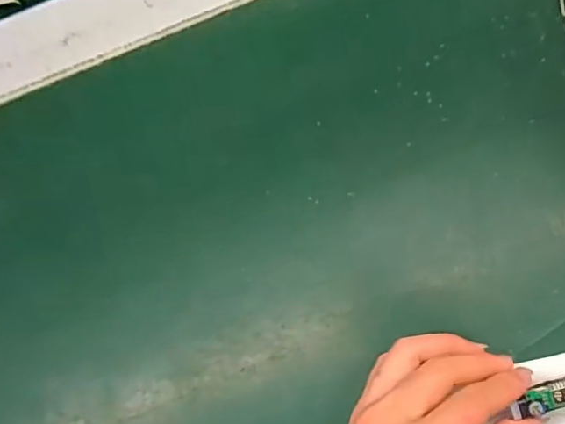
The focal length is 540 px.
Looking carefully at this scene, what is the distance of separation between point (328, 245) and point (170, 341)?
11.5 cm

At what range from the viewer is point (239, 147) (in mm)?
353

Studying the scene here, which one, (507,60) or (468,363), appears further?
(507,60)

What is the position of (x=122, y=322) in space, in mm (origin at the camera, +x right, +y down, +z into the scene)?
(-97, 70, 349)

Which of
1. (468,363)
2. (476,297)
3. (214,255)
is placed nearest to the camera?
(468,363)

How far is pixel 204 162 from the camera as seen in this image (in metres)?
0.35

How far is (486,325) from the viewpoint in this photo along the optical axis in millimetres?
309

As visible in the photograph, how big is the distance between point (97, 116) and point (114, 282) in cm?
10.7

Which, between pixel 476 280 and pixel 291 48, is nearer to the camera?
pixel 476 280

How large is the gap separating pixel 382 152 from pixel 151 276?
0.531 feet

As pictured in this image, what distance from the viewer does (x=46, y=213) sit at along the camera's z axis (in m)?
0.36

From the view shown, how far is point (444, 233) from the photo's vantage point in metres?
0.33

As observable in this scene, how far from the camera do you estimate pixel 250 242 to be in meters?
0.35

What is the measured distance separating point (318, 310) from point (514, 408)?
0.423 feet

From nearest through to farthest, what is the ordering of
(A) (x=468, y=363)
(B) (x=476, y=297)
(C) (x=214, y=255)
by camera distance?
1. (A) (x=468, y=363)
2. (B) (x=476, y=297)
3. (C) (x=214, y=255)

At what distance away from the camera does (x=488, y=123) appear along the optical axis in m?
0.33

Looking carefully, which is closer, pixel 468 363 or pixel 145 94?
pixel 468 363

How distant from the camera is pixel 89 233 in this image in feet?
1.16

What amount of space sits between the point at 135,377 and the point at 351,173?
7.23 inches

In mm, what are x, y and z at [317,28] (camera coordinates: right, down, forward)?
(25, -113, 362)

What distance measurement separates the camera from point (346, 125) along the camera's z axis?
0.35 metres

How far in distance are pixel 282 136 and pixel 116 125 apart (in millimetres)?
104

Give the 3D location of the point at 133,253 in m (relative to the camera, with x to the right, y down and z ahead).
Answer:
(-0.088, 0.027, 0.352)
